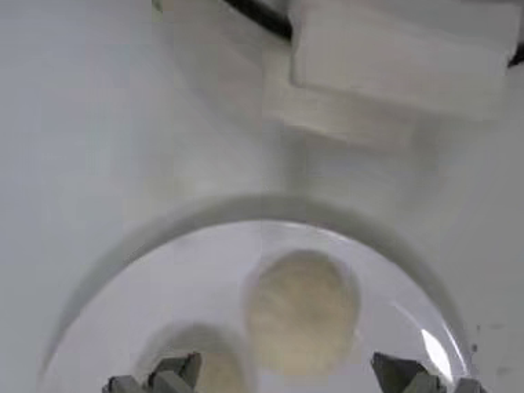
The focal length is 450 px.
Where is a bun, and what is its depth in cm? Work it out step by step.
Location: (301, 310)
Opposite edges: (302, 251), (302, 374)
Size in the image = 374 - 251 = 123 px
Actual size ≈ 9.1 cm
Depth = focal length * actual size / size in the image = 450 * 9.1 / 123 = 33.3 cm
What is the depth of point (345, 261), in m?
0.324
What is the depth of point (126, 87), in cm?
33.8
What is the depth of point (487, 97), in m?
0.163
